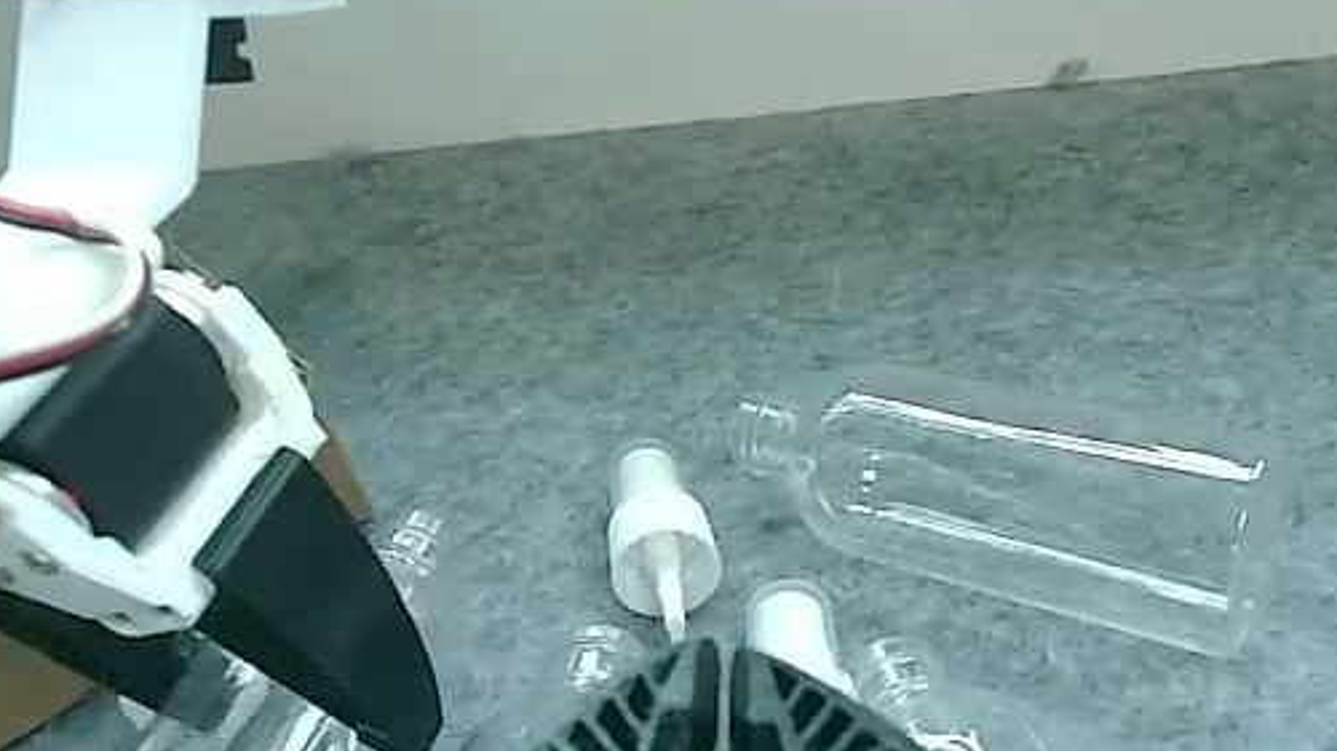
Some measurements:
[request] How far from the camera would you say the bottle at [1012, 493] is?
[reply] Approx. 263 millimetres.
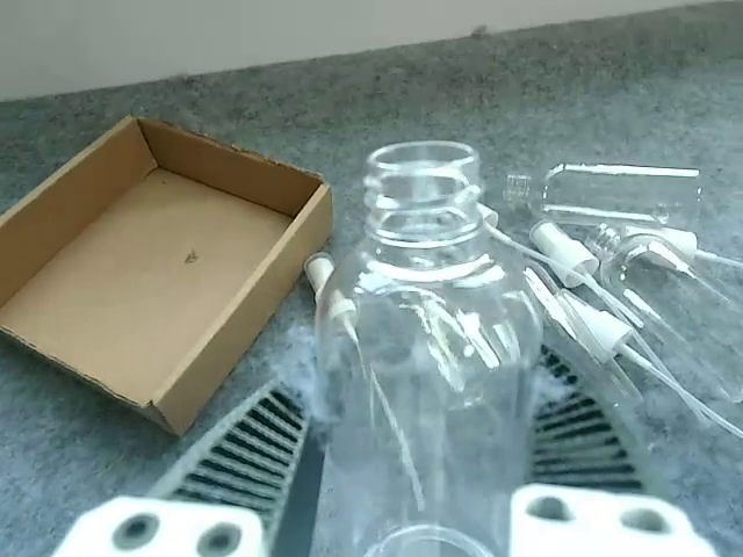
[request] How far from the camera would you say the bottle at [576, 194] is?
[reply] Approx. 355 millimetres.
